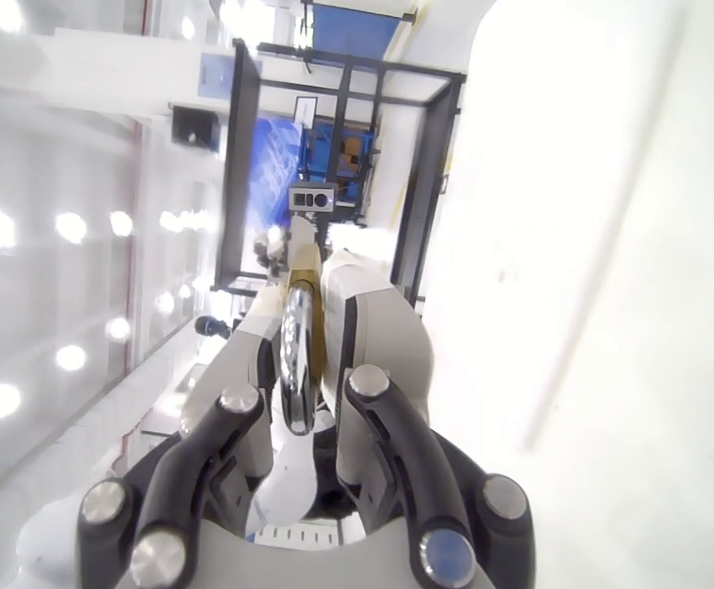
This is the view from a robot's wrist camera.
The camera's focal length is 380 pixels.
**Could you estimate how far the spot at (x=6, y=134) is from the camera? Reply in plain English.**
In camera coordinates, the spot at (x=6, y=134) has a depth of 268.9 centimeters.

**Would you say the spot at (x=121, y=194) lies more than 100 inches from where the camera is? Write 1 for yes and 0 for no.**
1

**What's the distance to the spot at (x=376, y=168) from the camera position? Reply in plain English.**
The depth of the spot at (x=376, y=168) is 426.2 centimeters.

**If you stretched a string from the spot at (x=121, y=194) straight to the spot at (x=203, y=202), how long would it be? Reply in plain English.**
Taking depth into account, the spot at (x=121, y=194) and the spot at (x=203, y=202) are 126.5 centimeters apart.

